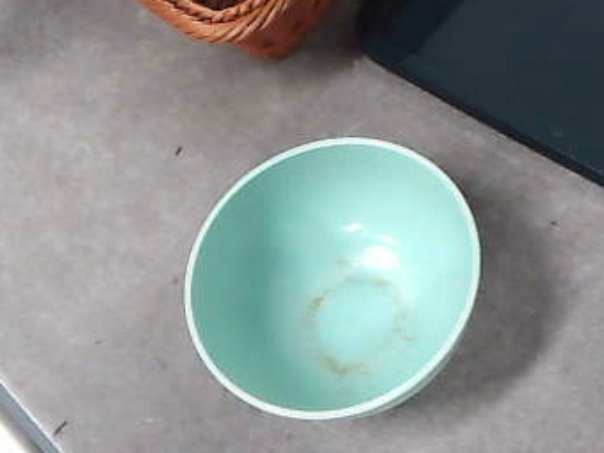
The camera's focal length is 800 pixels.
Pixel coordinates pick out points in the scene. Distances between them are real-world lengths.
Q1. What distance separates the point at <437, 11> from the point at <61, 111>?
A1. 22.3 centimetres

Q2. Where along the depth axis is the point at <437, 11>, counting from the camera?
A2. 42.6 centimetres

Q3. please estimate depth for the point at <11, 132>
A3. 48.7 centimetres

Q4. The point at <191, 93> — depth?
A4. 45.7 centimetres

